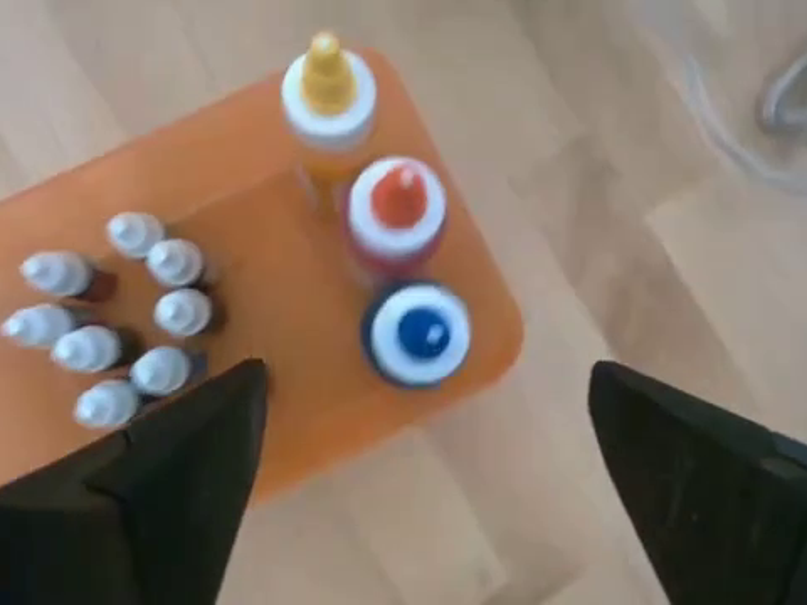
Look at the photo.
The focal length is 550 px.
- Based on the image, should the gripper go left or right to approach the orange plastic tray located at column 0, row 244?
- left
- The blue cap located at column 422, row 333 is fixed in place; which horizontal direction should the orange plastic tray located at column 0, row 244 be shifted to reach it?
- right
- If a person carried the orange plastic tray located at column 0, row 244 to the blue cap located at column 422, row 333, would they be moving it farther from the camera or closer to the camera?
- closer
